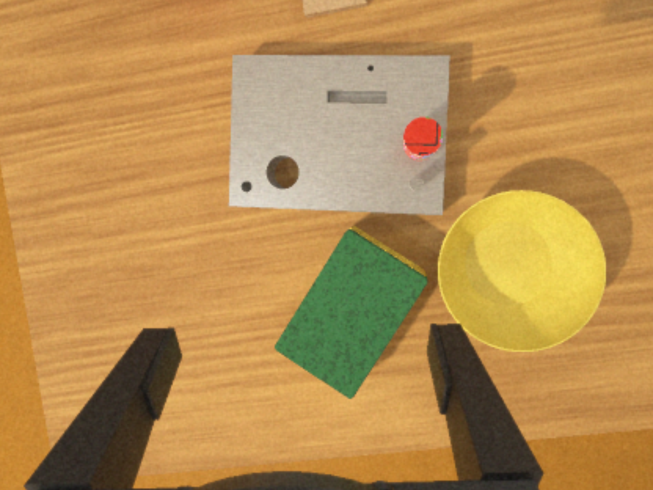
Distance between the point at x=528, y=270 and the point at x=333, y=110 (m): 0.199 metres
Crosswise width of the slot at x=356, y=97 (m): 0.009 metres
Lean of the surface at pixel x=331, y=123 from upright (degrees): 90 degrees
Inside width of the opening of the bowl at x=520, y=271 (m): 0.114 metres
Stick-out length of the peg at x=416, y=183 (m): 0.037 metres
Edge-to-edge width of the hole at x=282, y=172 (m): 0.027 metres
